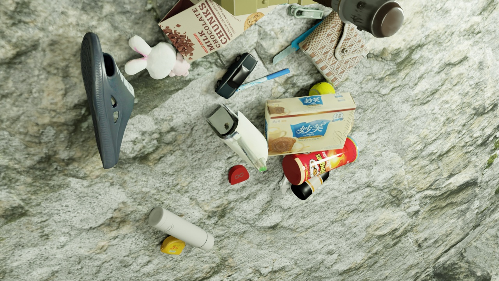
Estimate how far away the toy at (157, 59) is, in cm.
68.2
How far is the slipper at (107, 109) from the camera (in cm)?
65.9
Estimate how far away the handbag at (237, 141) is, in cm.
80.3
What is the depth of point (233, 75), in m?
0.760
